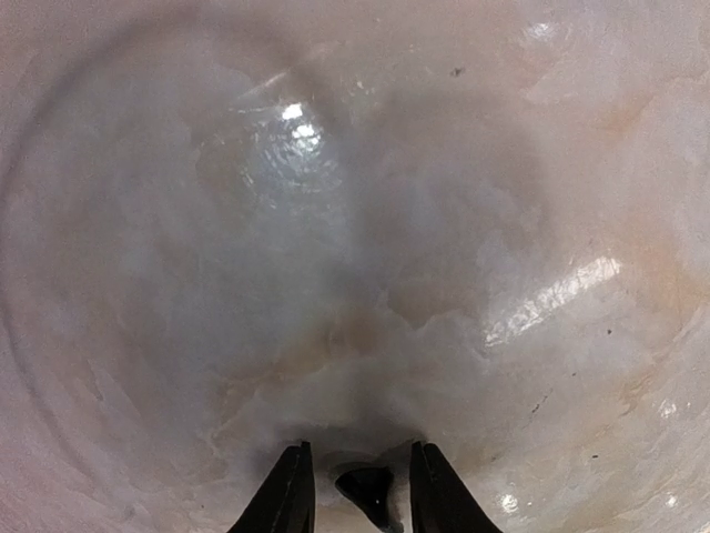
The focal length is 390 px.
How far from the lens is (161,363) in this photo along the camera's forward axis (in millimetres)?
92

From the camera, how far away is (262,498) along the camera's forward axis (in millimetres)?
67

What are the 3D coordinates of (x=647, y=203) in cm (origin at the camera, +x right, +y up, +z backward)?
(7.0, 1.5, -7.5)

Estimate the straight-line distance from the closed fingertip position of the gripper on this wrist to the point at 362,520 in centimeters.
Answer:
2.7

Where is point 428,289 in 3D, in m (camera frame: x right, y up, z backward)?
(0.016, -0.005, -0.083)

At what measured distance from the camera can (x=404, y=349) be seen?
87 millimetres

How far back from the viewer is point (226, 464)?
0.099m

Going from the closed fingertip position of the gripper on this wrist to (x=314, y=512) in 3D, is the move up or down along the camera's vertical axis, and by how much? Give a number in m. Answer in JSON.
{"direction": "down", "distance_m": 0.023}

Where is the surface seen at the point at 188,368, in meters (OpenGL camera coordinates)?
(-0.043, -0.026, -0.091)

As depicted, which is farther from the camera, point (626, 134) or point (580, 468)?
point (580, 468)

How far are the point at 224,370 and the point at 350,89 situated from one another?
71 millimetres

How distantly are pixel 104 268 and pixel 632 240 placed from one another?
13.1 centimetres

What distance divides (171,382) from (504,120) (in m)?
0.102

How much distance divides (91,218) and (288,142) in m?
0.055

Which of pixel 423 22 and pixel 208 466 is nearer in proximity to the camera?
pixel 423 22

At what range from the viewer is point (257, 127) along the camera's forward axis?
76 millimetres

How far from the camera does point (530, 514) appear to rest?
0.100m

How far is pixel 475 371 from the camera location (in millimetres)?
88

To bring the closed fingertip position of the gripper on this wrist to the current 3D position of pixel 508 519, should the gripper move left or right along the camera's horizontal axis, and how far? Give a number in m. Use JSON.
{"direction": "right", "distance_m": 0.047}

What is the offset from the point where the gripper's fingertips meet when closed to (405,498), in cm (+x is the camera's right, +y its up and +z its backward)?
(1.3, -1.5, -0.5)

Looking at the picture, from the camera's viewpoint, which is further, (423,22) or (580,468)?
(580,468)

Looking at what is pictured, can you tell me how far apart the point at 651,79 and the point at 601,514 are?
139 mm

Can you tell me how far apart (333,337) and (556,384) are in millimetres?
58

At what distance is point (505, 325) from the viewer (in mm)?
85

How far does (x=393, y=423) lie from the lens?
9.2 centimetres
